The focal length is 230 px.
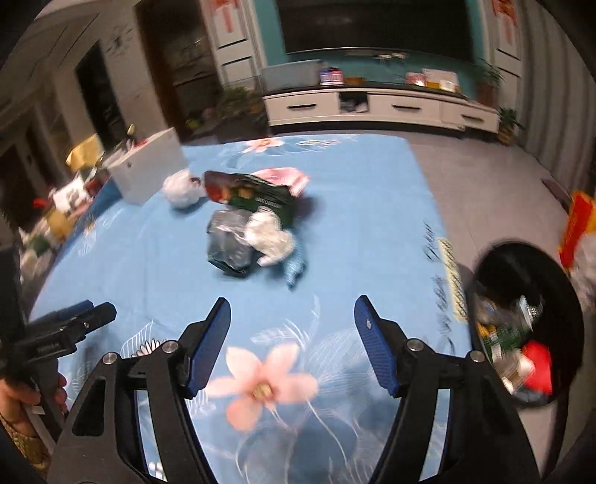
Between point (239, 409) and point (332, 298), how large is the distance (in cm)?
13.6

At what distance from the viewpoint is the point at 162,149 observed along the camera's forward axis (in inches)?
18.47

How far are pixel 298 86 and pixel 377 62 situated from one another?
73.5cm

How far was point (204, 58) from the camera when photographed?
2.625 m

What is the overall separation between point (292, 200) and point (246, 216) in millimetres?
55

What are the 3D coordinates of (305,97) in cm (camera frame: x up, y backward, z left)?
(114.1, -155.6, -8.0)

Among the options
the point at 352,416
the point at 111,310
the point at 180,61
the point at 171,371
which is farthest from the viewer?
the point at 180,61

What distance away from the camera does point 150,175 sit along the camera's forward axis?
1.504 feet

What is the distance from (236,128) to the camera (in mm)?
1662

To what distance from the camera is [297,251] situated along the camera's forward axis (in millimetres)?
250

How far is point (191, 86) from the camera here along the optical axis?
8.653 feet

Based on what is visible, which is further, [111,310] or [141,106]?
[141,106]

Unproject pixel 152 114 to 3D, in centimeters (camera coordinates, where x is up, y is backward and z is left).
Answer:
(162.4, -217.7, 183.7)

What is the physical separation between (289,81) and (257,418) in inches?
80.48

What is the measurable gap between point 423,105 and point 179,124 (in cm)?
286.2

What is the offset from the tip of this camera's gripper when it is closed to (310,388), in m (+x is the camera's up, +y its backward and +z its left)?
(-0.083, -0.029, -0.011)

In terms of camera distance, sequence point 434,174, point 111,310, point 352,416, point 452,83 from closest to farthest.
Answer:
1. point 352,416
2. point 111,310
3. point 434,174
4. point 452,83

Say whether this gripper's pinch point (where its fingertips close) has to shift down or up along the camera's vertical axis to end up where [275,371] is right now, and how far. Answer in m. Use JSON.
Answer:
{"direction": "down", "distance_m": 0.074}

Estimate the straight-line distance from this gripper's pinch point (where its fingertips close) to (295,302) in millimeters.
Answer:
95

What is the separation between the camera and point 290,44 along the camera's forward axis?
1420 millimetres

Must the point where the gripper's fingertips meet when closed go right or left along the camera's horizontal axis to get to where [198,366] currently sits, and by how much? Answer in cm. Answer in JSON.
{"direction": "left", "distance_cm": 3.6}

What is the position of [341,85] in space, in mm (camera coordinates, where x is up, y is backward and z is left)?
(1225, -1465, -356)

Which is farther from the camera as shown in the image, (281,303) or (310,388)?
(281,303)

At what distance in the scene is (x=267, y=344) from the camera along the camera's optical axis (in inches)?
7.59

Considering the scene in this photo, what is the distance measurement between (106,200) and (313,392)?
661 millimetres

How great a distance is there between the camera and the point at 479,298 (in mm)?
170

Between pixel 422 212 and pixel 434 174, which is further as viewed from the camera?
pixel 434 174
